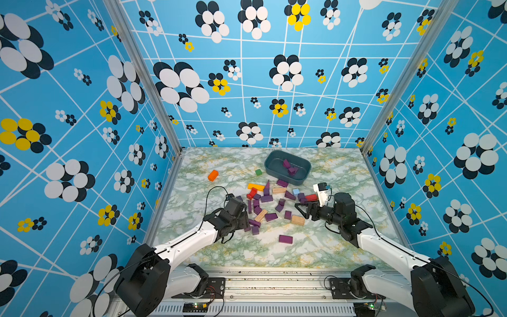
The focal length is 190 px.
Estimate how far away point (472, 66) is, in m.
0.634
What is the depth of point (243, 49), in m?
0.838
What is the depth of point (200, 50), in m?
0.836
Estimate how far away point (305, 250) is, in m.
0.849
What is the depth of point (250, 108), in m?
1.053
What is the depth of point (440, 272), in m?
0.446
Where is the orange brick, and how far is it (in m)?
(212, 175), 1.085 m
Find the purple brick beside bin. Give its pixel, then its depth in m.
(280, 182), 1.058 m
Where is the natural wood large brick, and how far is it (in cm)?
(295, 219), 90.5 cm
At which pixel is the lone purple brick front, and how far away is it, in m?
(288, 239), 0.867 m
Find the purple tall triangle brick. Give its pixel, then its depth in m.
(266, 193), 1.012 m
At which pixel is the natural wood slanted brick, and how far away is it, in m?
(258, 219), 0.926 m
